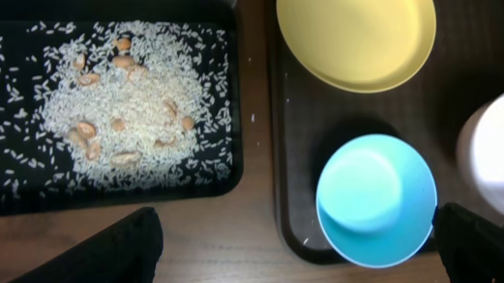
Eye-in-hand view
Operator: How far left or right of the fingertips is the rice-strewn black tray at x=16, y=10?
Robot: Left: 25.2 centimeters
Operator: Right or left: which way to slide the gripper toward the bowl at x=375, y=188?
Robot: Right
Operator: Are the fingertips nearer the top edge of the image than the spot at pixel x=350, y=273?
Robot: Yes
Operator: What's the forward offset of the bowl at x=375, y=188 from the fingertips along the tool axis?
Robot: 18.8 centimeters
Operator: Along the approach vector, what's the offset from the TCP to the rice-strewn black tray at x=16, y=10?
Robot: 22.1 centimeters
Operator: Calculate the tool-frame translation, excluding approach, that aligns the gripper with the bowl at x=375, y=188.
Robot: Right: 8.4 centimeters; down: 14.5 centimeters
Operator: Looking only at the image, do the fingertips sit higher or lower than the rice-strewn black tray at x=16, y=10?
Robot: Lower
